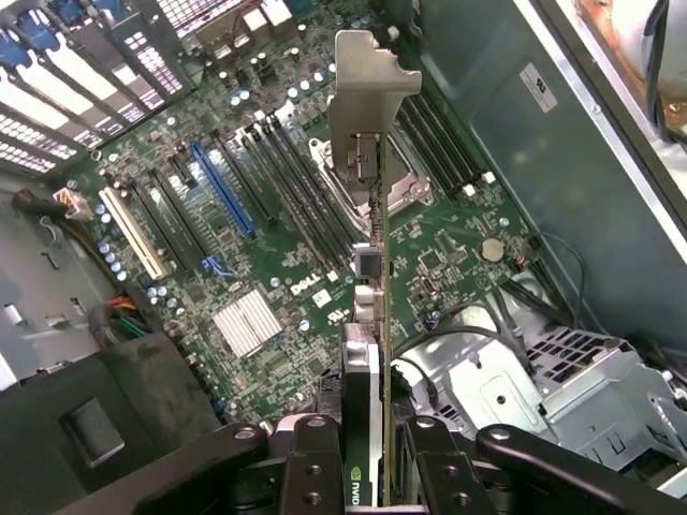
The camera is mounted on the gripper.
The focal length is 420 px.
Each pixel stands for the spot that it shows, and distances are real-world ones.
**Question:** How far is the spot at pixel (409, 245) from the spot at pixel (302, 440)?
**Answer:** Close to 28.2 cm.

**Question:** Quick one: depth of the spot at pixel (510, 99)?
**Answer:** 29.2 cm from the camera.

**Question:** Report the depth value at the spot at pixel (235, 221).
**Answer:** It's 36.0 cm away.

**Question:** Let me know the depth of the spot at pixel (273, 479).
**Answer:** Roughly 9.5 cm from the viewpoint.

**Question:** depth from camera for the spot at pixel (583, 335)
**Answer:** Roughly 33.4 cm.

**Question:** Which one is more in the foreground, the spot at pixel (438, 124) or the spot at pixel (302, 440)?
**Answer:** The spot at pixel (302, 440) is in front.

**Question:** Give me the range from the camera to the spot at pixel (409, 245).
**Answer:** Roughly 36.5 cm from the viewpoint.

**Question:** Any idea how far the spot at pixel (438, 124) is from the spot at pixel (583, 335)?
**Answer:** Looks like 21.0 cm.

